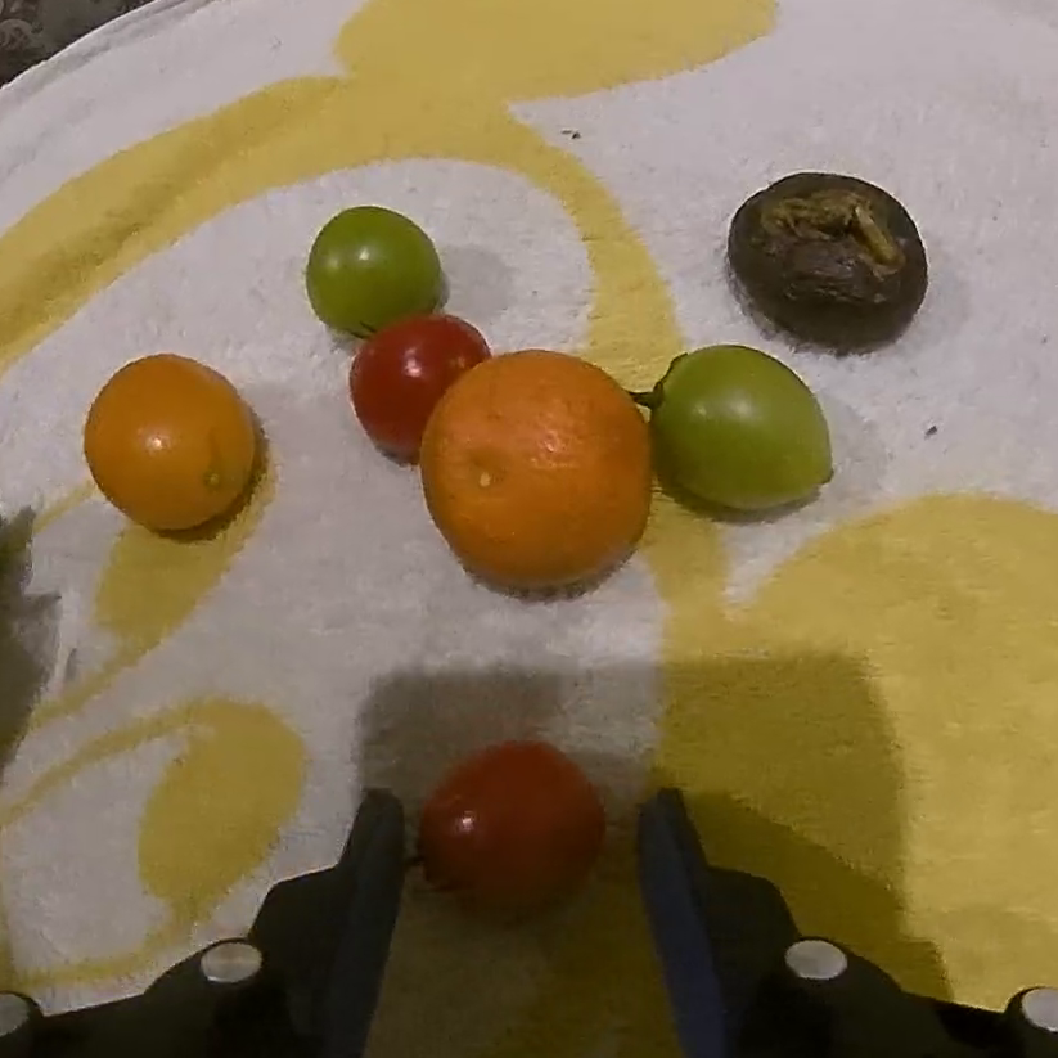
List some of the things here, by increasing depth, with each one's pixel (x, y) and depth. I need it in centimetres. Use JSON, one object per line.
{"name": "red tomato", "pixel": [516, 828], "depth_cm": 11.1}
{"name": "orange fruit", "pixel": [536, 469], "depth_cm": 11.8}
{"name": "green tomato", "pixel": [735, 428], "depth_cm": 12.1}
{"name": "dark purple fruit", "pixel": [836, 262], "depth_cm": 12.7}
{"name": "red tomato", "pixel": [401, 372], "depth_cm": 14.0}
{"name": "orange fruit", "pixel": [169, 440], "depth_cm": 14.6}
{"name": "green tomato", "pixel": [369, 269], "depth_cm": 15.1}

